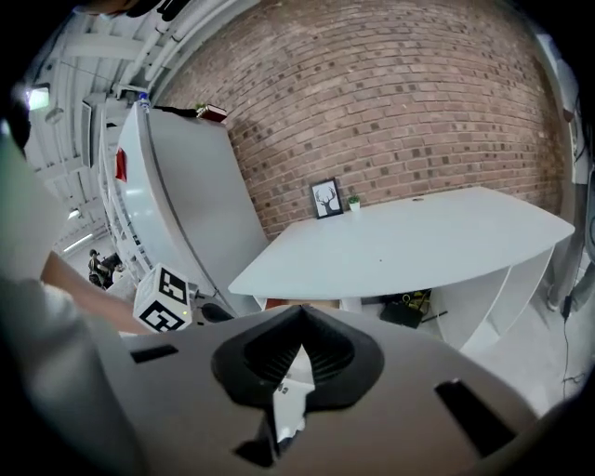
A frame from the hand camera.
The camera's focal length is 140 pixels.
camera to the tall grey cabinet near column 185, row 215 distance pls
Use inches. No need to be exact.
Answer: 17 in
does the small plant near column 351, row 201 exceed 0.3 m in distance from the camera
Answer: Yes
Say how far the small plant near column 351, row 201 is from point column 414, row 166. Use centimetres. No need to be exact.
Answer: 39 cm
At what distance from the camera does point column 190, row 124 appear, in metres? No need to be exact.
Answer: 0.45 m
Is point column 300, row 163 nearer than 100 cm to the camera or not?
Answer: Yes
